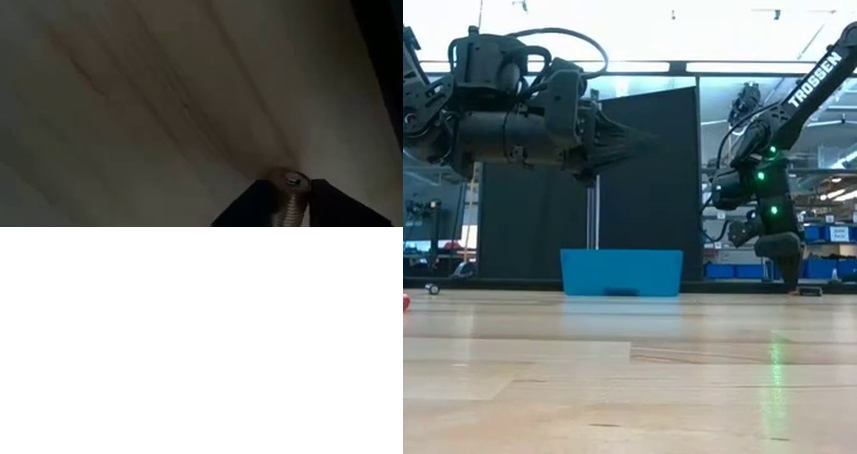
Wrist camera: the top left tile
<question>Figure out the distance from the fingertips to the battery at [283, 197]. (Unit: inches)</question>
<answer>About 0.2 inches.</answer>
